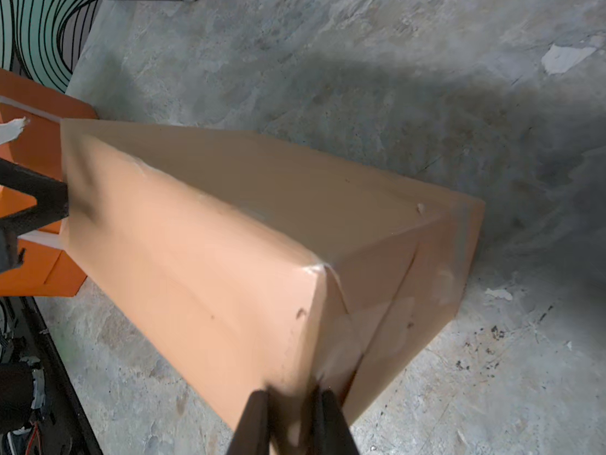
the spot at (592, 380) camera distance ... 164 millimeters
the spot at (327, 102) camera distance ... 252 millimeters
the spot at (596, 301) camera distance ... 167 millimeters
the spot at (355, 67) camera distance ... 244 millimeters
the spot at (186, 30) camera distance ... 351 millimeters
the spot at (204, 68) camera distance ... 326 millimeters
